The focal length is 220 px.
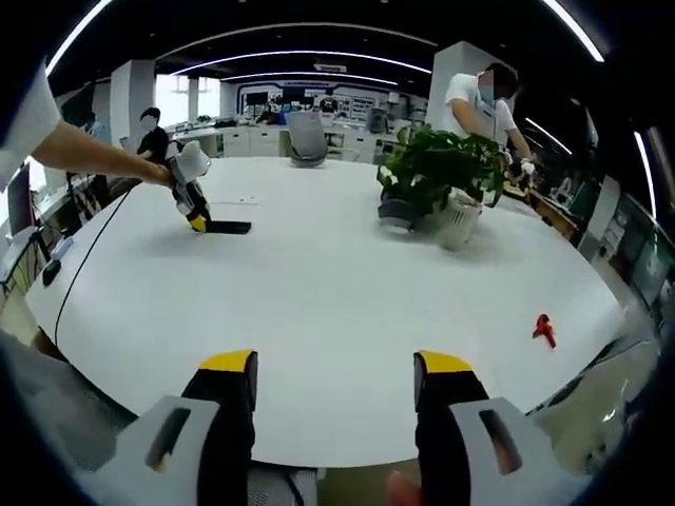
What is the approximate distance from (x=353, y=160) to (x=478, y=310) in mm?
2484

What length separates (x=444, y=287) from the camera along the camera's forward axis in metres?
0.389

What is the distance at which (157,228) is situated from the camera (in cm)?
44.9

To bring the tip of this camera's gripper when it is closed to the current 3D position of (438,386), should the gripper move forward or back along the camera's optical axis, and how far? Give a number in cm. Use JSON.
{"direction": "back", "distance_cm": 5.4}

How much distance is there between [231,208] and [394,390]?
0.570m

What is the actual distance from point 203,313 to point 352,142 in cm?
258.0

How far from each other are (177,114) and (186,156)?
17.754 ft

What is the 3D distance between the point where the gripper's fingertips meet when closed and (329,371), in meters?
0.149

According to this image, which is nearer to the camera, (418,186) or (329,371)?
(329,371)

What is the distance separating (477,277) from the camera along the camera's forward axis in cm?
42.1

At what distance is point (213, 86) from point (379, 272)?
6.189m

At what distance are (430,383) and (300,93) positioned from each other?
18.886 ft

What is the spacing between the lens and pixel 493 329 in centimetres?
30.7

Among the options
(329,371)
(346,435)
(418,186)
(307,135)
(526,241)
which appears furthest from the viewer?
(307,135)

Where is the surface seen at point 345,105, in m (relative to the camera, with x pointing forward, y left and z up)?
(4.405, -0.211, 3.446)

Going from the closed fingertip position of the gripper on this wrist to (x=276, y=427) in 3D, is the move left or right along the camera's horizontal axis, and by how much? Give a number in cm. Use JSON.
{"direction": "left", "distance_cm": 7.5}

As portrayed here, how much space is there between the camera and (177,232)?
44.3 centimetres

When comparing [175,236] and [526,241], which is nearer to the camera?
[175,236]

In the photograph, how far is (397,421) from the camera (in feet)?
0.634

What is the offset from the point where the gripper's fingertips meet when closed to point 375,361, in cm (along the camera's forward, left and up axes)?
(13.4, -4.0, -8.6)

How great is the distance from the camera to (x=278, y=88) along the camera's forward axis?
415.3 cm

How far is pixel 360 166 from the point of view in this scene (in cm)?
103.9

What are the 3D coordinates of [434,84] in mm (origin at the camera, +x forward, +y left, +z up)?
(2367, -1450, 2497)

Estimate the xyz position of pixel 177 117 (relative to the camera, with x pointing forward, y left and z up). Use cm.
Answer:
(341.8, 365.1, 311.3)

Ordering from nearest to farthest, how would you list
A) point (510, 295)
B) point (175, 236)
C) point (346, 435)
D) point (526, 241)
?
1. point (346, 435)
2. point (510, 295)
3. point (175, 236)
4. point (526, 241)

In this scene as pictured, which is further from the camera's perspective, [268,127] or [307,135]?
[268,127]

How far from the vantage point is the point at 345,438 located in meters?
0.176
